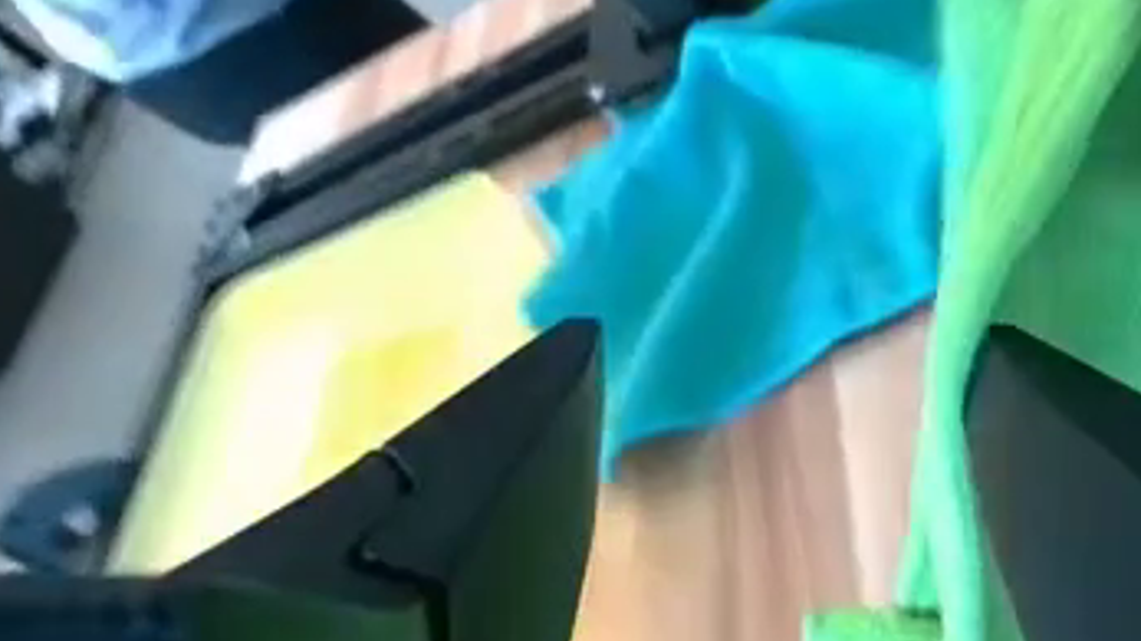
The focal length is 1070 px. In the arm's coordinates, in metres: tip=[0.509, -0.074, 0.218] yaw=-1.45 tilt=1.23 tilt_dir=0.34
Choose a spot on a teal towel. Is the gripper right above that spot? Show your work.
Teal towel: at (741, 218)
Going straight down, the gripper lands: below the image
Error right in the image ≈ -0.112 m
Error up in the image ≈ 0.247 m
Image right, in the arm's axes = (cos(yaw), sin(yaw)) = (cos(-1.45), sin(-1.45)) = (0.121, -0.993)
Image up, in the arm's axes = (-sin(yaw), cos(yaw)) = (0.993, 0.121)
Move = error right × image right + error up × image up = -0.112 × (0.121, -0.993) + 0.247 × (0.993, 0.121) = (0.232, 0.141) m
Goal = tip + move = (0.509, -0.074) + (0.232, 0.141) = (0.741, 0.067) m
Length of the move = √(0.232² + 0.141²) = 0.271 m
Lined up (within 0.02 m)? 0.271 ≥ 0.02, so no
